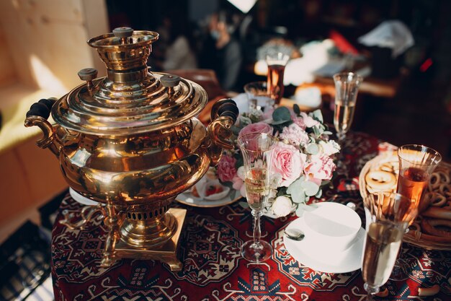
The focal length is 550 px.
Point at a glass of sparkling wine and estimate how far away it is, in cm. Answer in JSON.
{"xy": [256, 188], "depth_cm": 85.7}
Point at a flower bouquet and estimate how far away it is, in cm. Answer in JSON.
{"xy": [287, 156], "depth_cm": 92.1}
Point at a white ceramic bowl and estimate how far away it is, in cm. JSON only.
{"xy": [331, 226], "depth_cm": 92.0}
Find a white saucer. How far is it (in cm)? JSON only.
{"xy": [332, 257], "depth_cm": 88.0}
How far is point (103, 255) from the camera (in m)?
0.912
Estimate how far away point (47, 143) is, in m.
0.857
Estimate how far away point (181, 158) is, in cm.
85.9
